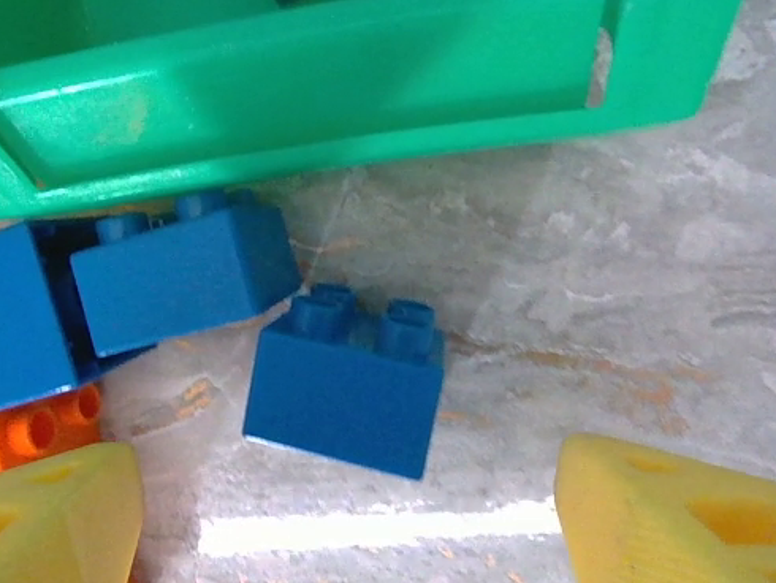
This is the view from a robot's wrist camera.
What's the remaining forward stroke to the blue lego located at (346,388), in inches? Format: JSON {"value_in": 0.5}
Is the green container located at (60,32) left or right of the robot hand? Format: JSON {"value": "left"}
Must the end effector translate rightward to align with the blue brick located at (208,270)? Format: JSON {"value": false}
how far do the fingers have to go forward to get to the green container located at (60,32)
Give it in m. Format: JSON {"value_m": 0.058}
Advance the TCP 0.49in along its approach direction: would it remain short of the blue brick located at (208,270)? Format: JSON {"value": true}
